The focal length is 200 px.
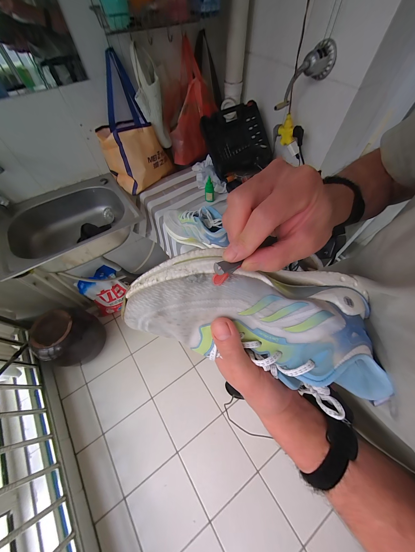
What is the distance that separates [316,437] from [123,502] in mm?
1367

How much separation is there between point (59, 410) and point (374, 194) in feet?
5.303

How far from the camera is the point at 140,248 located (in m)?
1.349

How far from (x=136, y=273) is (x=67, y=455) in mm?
1053

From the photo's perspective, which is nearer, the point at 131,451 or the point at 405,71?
the point at 405,71

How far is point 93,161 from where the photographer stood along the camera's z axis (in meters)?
0.858

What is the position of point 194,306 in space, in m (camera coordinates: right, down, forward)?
(-0.012, 0.028, 0.180)

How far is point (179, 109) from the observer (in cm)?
80.3

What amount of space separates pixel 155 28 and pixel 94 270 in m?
1.150

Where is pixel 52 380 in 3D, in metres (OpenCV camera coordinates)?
(-0.877, 0.589, 1.108)

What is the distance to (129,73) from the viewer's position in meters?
0.680

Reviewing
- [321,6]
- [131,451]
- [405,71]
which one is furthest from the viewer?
[131,451]

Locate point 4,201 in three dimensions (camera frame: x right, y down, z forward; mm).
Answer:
(-768, -281, 743)

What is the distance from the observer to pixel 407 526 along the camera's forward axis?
17.0 cm

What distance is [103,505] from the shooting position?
37.82 inches

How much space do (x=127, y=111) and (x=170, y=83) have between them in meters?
0.215

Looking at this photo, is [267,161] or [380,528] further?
[267,161]

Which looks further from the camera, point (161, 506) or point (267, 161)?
point (161, 506)

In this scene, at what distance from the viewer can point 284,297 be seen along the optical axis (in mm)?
195

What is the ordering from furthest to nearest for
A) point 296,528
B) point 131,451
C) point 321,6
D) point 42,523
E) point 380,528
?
point 131,451, point 296,528, point 42,523, point 321,6, point 380,528

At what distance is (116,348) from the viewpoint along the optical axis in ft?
4.410

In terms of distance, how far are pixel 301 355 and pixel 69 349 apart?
1.276 metres

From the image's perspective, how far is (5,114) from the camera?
0.630 metres
